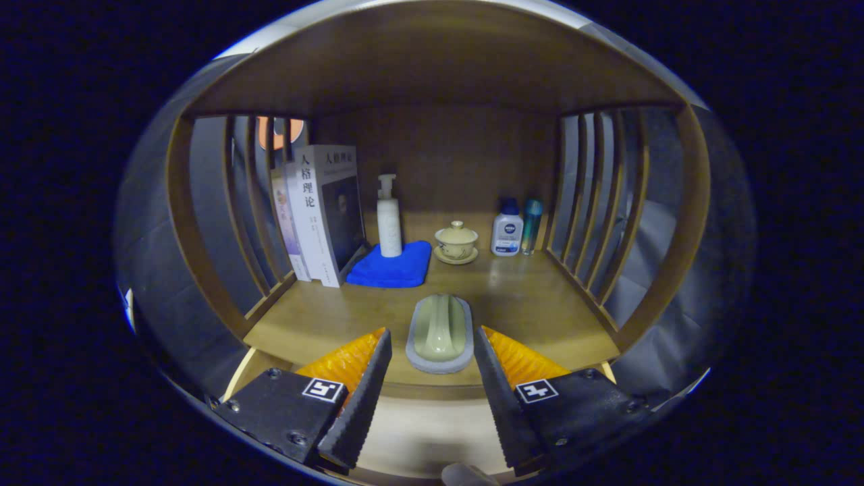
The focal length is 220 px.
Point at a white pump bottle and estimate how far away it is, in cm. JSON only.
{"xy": [388, 204], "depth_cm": 40.6}
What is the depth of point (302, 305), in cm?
29.1
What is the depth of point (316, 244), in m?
0.312
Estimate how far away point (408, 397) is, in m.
0.168
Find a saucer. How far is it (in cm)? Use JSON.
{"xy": [442, 257], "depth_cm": 42.9}
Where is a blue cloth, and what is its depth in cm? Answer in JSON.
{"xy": [397, 272], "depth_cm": 36.9}
